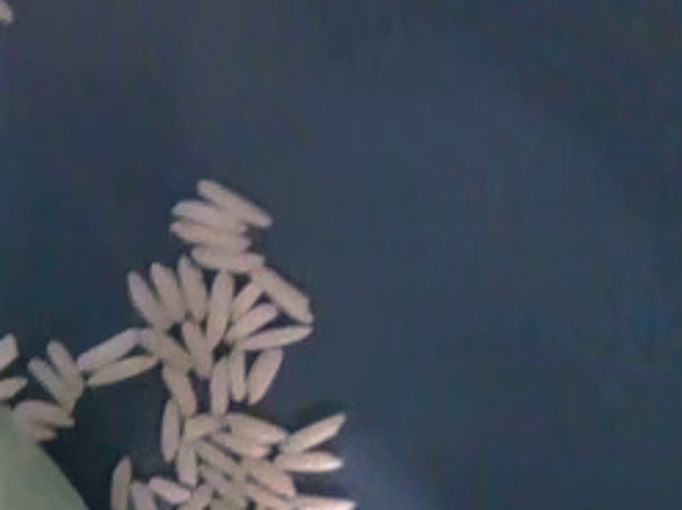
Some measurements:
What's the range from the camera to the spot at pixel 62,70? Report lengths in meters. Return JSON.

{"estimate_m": 0.070}

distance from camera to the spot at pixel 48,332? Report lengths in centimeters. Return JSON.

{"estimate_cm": 7.8}

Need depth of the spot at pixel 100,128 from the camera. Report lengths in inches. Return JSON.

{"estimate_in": 2.9}

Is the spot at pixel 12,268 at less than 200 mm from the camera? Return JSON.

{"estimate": true}

